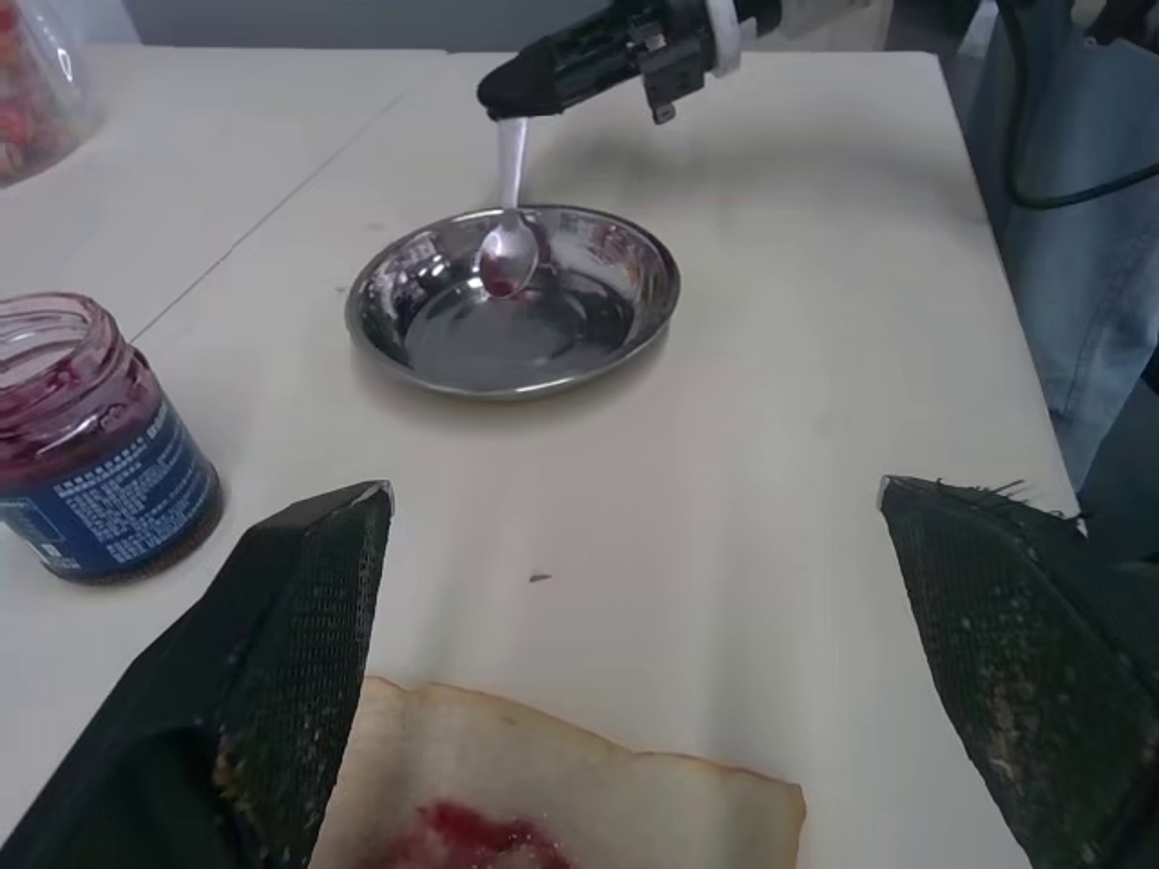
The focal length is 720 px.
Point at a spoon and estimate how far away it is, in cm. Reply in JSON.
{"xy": [509, 254], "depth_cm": 32.3}
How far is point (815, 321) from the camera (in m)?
0.31
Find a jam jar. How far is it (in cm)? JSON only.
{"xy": [111, 489], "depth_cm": 21.1}
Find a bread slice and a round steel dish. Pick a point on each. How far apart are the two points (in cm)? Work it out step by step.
Bread slice: pixel (440, 755), depth ≈ 17.2 cm
Round steel dish: pixel (598, 303), depth ≈ 30.7 cm
Offset across the image ≈ 14.1 cm
Depth offset = 30.7 − 17.2 = 13.5 cm
Total distance = √(offset across the image² + depth offset²) = √(14.1² + 13.5²) = 19.5 cm
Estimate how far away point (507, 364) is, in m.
0.29
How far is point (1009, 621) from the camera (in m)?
0.07
